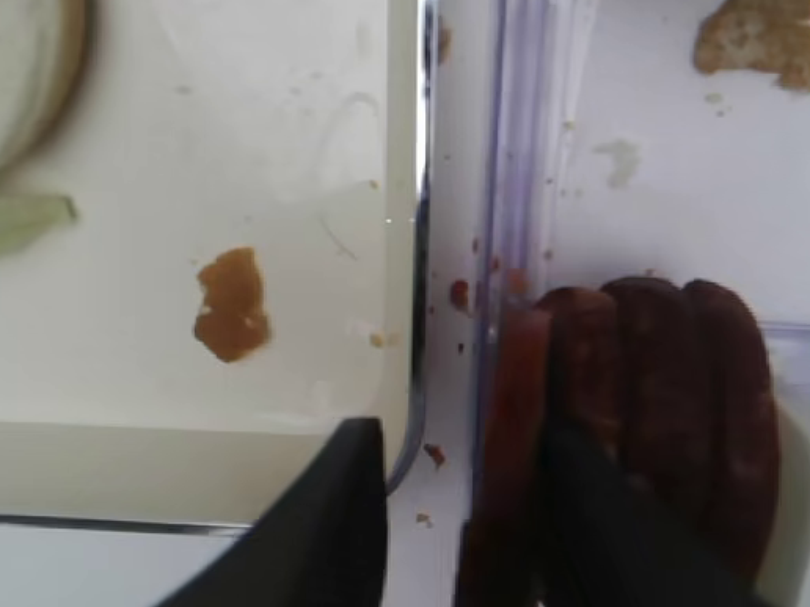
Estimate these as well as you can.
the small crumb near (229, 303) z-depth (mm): 170
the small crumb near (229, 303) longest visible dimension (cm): 2.5
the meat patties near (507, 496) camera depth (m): 0.109
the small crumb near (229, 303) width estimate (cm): 1.4
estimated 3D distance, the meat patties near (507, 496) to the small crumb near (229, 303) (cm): 8.7
